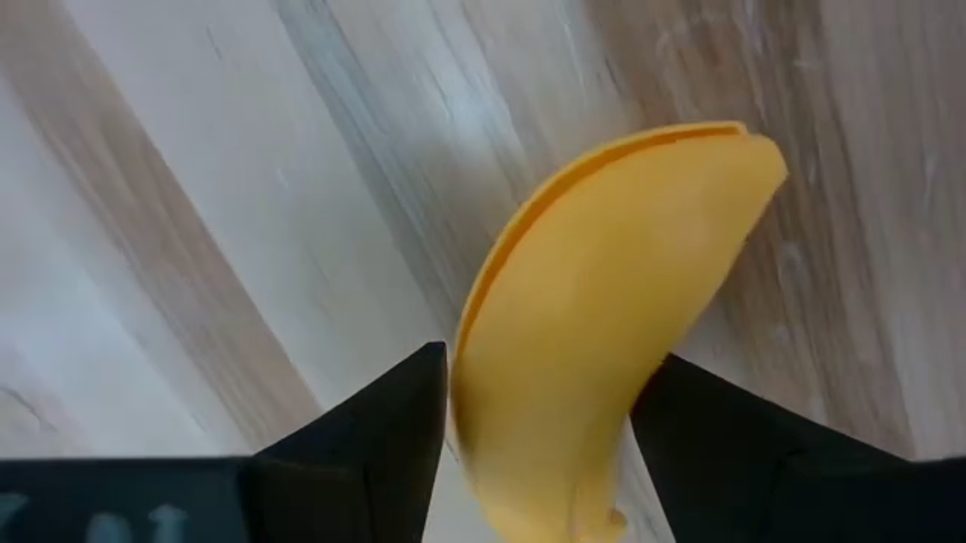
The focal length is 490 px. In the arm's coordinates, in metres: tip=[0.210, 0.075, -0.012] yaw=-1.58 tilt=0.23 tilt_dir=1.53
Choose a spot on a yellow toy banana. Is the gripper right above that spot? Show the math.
Yellow toy banana: at (606, 302)
Going straight down, the gripper lands at: (532, 362)
Gap right in the picture: about 0.014 m
Gap up in the picture: about 0.024 m
Picture right, in the arm's axes = (cos(yaw), sin(yaw)) = (cos(-1.58), sin(-1.58)) = (-0.009, -1.000)
Picture up, in the arm's axes = (-sin(yaw), cos(yaw)) = (1.000, -0.009)
Move = gap right * picture right + gap up * picture up = 0.014 * (-0.009, -1.000) + 0.024 * (1.000, -0.009) = (0.024, -0.014) m
New position = tip + move = (0.210, 0.075) + (0.024, -0.014) = (0.234, 0.061) m
Distance to move = sqrt(0.024^2 + (-0.014)^2) = 0.028 m
Lined up (within 0.02 m)? 0.028 >= 0.02, so no
